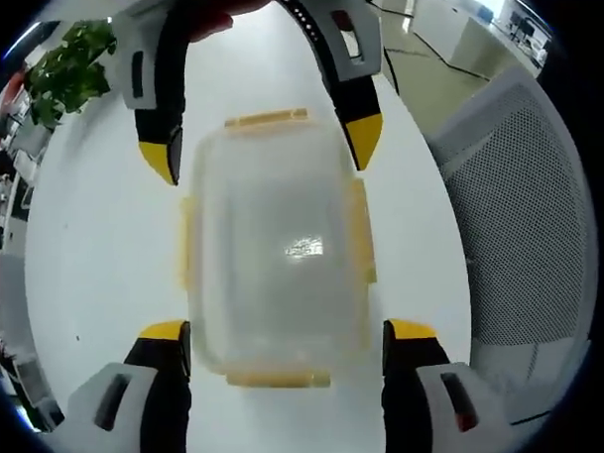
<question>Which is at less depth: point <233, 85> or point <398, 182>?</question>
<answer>point <398, 182></answer>
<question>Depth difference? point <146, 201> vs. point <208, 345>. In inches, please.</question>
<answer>1.5 inches</answer>
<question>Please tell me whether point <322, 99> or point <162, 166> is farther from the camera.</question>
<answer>point <322, 99></answer>
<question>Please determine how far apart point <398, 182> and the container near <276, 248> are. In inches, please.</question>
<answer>5.5 inches</answer>
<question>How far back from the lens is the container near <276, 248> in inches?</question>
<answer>7.5 inches</answer>
